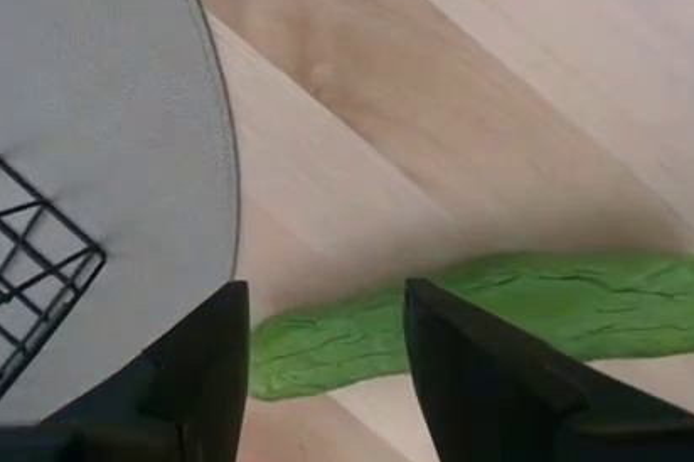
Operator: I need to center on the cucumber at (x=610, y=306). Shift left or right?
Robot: right
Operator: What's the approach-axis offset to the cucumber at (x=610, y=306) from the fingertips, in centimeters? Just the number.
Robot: 3.9
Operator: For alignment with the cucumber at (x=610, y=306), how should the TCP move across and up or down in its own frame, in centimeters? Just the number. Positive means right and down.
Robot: [8.7, 2.3]
